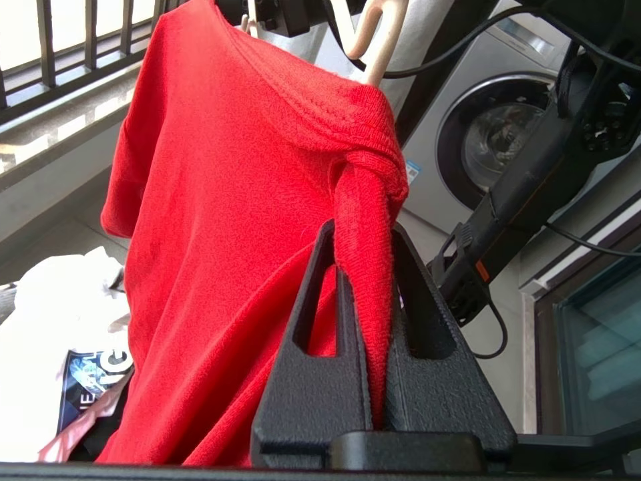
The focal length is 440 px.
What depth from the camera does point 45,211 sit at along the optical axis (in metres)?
1.07

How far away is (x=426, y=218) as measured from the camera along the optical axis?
172.4 cm

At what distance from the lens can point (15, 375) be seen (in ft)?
1.96

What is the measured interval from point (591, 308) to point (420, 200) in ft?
2.45

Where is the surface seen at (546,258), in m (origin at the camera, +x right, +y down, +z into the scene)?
(0.881, 0.069, 1.679)

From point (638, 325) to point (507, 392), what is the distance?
47.8 centimetres

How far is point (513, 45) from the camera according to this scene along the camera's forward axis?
1.25 m

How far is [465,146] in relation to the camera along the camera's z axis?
4.960 ft

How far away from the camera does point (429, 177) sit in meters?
1.60

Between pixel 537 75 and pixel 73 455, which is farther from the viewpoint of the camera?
pixel 537 75

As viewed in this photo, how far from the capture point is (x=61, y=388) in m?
0.60

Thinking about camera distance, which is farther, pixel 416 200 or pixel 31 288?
pixel 416 200

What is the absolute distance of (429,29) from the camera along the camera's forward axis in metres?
0.72

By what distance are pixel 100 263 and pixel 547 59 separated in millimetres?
1274

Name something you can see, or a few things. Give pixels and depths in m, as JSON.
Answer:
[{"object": "washing machine", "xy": [489, 147], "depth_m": 1.629}]

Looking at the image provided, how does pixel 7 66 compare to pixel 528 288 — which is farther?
pixel 528 288

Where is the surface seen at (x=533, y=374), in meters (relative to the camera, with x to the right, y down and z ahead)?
(0.732, 0.460, 1.472)

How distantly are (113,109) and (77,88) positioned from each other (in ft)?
0.30
